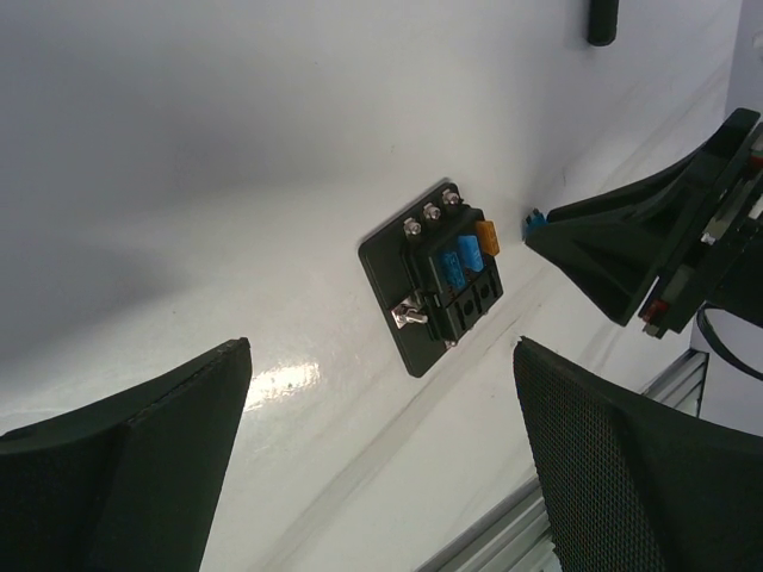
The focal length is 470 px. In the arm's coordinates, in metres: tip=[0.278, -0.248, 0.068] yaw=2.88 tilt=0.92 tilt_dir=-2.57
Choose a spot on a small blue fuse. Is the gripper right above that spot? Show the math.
Small blue fuse: pixel (467, 243)
Going straight down, the gripper lands at: (269, 305)
Gap right in the picture ≈ 0.093 m
Gap up in the picture ≈ 0.020 m
Picture right, in the arm's axes = (cos(yaw), sin(yaw)) = (cos(2.88), sin(2.88)) = (-0.966, 0.259)
Picture up, in the arm's axes = (-sin(yaw), cos(yaw)) = (-0.259, -0.966)
Move = gap right · picture right + gap up · picture up = 0.093 · (-0.966, 0.259) + 0.020 · (-0.259, -0.966) = (-0.095, 0.005) m
Target = tip + move = (0.278, -0.248) + (-0.095, 0.005) = (0.183, -0.243) m
Length of the move = √((-0.095)² + 0.005²) = 0.095 m
Lined up (within 0.02 m)? 0.095 ≥ 0.02, so no
